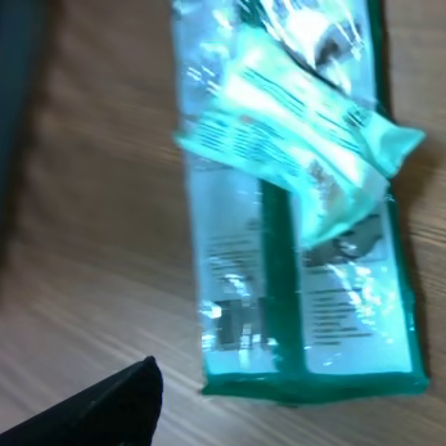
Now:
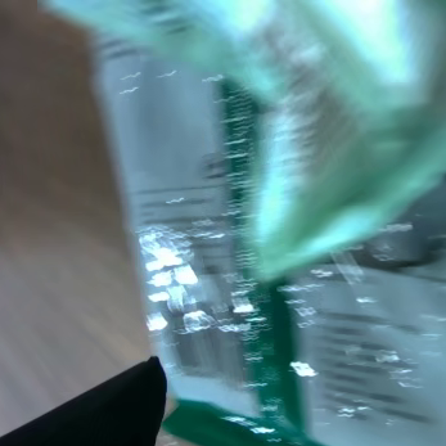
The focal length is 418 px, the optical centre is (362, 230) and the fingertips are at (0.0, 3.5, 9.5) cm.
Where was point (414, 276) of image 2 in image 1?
[359, 262]
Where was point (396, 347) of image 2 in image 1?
[351, 301]
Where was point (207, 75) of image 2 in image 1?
[256, 179]
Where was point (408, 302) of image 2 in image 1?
[357, 274]
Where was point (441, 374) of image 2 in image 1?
[374, 309]
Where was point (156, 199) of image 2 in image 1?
[218, 242]
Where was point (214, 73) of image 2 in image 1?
[262, 180]
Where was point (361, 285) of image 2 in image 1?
[334, 272]
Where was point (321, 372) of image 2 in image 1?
[312, 324]
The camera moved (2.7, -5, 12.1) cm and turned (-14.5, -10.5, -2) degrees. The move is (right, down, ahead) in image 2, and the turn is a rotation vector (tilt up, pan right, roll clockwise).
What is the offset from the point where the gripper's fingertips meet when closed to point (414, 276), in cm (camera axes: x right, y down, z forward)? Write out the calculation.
Match in image 1: (359, 262)
Lens distortion: small
Without the rotation = (359, 262) rotated by (14.5, 10.5, 2) degrees = (438, 156)
Parallax in y = 156 - 276 = -120 px
Pixels from centre = 156 - 230 = -74 px
Depth = (focal length × move down - pixels from centre × move ahead) / parallax = (418 × (-5) - (-74) × 12.1) / (-120) = (-2090 - (-895.4)) / (-120) = -1194.6 / (-120) = 10.0 cm
Right of the camera = (x - centre x) × depth / focal length = (414 - 362) × 10.0 / 418 = 1.2 cm
Down from the camera = (y - centre y) × depth / focal length = (276 - 230) × 10.0 / 418 = 1.1 cm
From the fingertips = (right, down, depth) - fingertips = (1.2, 1.1, 10.0) - (0.0, 3.5, 9.5) = (1.2, -2.4, 0.5) cm
If I closed now, would that point be between the fingertips? no
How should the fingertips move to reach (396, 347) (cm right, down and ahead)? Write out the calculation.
Match in image 1: (351, 301)
Lens distortion: small
Without the rotation = (351, 301) rotated by (14.5, 10.5, 2) degrees = (428, 195)
Parallax in y = 195 - 347 = -152 px
Pixels from centre = 195 - 230 = -35 px
Depth = (focal length × move down - pixels from centre × move ahead) / parallax = (418 × (-5) - (-35) × 12.1) / (-152) = (-2090 - (-423.5)) / (-152) = -1666.5 / (-152) = 11.0 cm
Right of the camera = (x - centre x) × depth / focal length = (396 - 362) × 11.0 / 418 = 0.9 cm
Down from the camera = (y - centre y) × depth / focal length = (347 - 230) × 11.0 / 418 = 3.1 cm
From the fingertips = (right, down, depth) - fingertips = (0.9, 3.1, 11.0) - (0.0, 3.5, 9.5) = (0.9, -0.4, 1.5) cm
If I closed now, would that point be between the fingertips? no
